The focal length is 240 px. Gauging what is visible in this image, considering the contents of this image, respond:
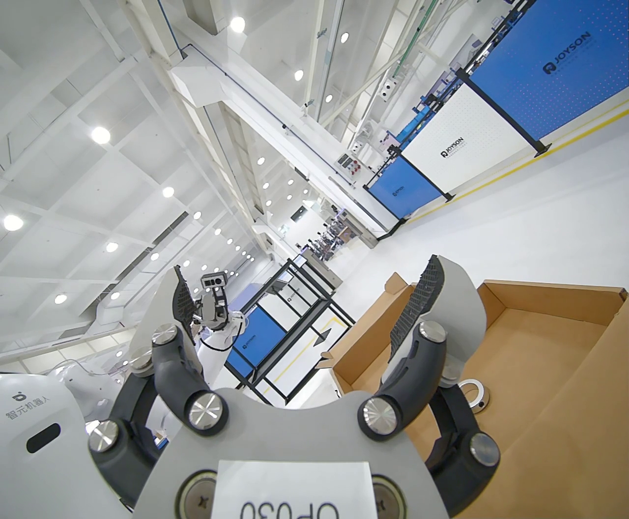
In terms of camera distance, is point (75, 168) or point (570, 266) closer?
point (570, 266)

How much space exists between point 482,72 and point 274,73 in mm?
3057

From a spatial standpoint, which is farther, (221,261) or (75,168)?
(221,261)

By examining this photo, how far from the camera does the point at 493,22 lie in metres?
2.950

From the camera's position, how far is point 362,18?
13.206 ft

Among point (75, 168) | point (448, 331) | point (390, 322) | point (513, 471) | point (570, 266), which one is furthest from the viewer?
point (75, 168)

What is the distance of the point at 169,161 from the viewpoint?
150.82 inches

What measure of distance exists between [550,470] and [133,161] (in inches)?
180.09

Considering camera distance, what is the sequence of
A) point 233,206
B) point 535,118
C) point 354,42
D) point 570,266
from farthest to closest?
point 233,206
point 354,42
point 535,118
point 570,266

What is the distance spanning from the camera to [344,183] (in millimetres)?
3490

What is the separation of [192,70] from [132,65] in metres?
0.765

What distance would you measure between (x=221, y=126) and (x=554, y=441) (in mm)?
4831

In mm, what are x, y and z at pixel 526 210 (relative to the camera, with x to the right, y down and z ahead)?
(1786, -405, 1876)

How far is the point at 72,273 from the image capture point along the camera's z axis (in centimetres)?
380.3

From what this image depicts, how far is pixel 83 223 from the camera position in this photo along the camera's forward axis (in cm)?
334.9

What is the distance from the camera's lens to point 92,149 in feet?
9.126

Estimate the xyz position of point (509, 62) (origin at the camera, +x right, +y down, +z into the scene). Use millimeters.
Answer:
(1942, -1946, 2079)

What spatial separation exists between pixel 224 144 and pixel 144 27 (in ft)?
7.193

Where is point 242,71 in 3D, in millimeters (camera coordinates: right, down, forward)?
(-876, -2314, 2783)

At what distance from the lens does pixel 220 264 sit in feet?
21.677

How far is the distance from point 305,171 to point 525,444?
3796mm

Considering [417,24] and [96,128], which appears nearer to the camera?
[96,128]

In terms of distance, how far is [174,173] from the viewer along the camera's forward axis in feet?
13.437
